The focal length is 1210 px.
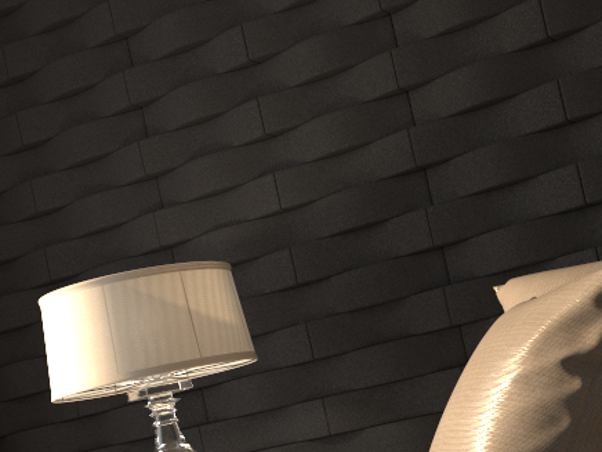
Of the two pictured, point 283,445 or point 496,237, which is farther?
point 283,445

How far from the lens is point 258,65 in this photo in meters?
3.29

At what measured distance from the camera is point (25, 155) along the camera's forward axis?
12.1ft

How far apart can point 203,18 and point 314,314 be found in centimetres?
84

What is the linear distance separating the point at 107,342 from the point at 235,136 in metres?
0.88

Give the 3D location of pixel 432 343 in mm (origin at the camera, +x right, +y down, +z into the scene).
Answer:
(326, 290, 2984)

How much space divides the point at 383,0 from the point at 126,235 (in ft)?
3.28

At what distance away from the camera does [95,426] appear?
11.6 ft

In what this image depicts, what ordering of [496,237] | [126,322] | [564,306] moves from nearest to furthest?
[564,306], [126,322], [496,237]

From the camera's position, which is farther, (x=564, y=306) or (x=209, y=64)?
(x=209, y=64)

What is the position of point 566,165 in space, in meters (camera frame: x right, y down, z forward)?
(0.62, -0.14, 2.83)

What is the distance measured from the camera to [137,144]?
3434 millimetres

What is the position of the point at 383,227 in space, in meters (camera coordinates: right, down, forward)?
(0.21, 0.00, 3.06)

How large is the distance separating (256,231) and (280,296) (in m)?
0.18

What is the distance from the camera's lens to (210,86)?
10.9 feet

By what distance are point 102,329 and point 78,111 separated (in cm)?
115

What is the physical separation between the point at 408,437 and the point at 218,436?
575 millimetres

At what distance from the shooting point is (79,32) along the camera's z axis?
3.58 m

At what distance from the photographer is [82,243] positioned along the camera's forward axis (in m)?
3.56

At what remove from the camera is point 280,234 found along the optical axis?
323 cm

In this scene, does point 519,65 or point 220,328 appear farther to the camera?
point 519,65

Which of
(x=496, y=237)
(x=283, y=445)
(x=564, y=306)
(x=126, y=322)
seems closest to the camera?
(x=564, y=306)

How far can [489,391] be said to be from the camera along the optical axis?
1736 millimetres
